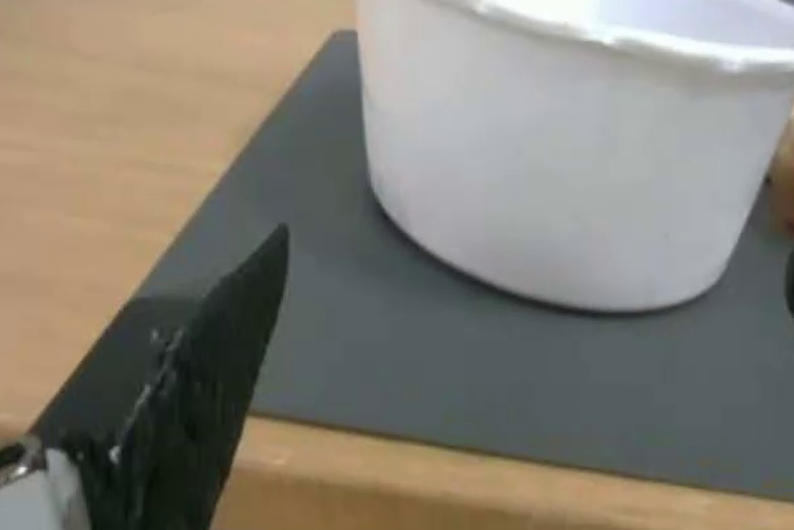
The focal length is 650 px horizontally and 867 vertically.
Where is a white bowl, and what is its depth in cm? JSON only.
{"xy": [576, 107], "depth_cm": 22.7}
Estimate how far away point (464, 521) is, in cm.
21.1
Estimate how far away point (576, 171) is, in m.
0.240
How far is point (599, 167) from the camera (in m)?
0.239
